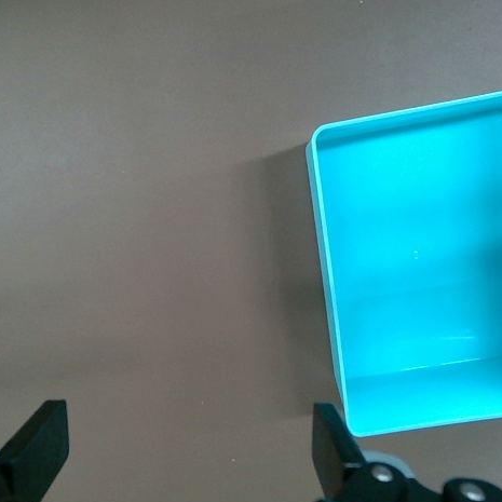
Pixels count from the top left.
[request] To center the gripper's aim on the teal bin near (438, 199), which vertical direction in the camera picture?
[reply] up
[request] The teal bin is on the left or the right of the end effector?
[reply] right
[request] would 100 mm of forward travel leave the gripper short of the teal bin
[reply] yes
